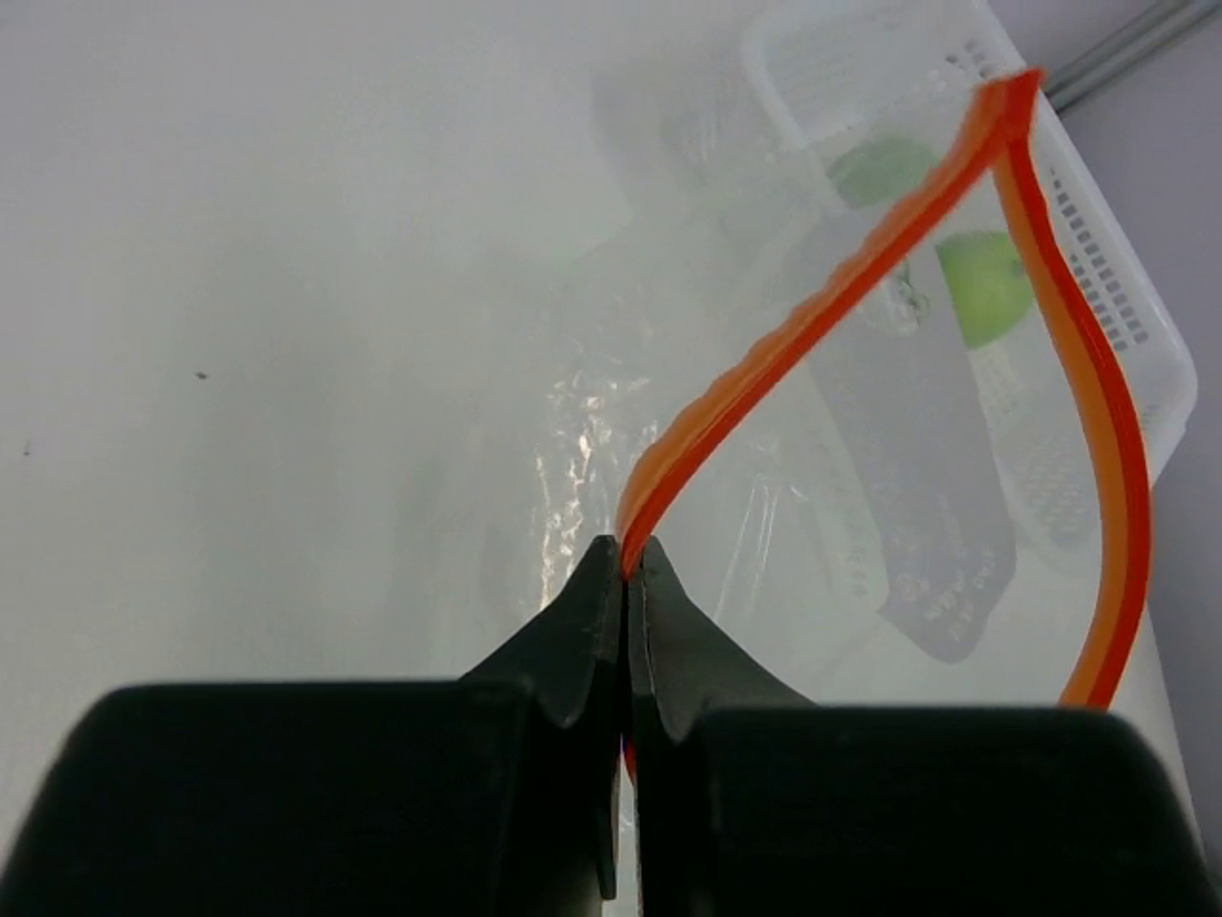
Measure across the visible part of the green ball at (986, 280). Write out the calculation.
Physical size ≈ 7.4 cm
Edge pixels: (971, 231), (1004, 333)
Size in pixels = √((1004 - 971)² + (333 - 231)²) = 107 px
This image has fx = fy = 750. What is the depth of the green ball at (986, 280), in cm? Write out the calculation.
Distance = focal length × physical size / size in pixels = 750 × 7.4 / 107 = 51.9 cm
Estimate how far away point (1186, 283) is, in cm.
64.3
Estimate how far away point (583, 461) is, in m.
0.388
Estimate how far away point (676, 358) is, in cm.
43.4
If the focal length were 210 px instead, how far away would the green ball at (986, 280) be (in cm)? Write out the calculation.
Distance = focal length × physical size / size in pixels = 210 × 7.4 / 107 = 14.5 cm
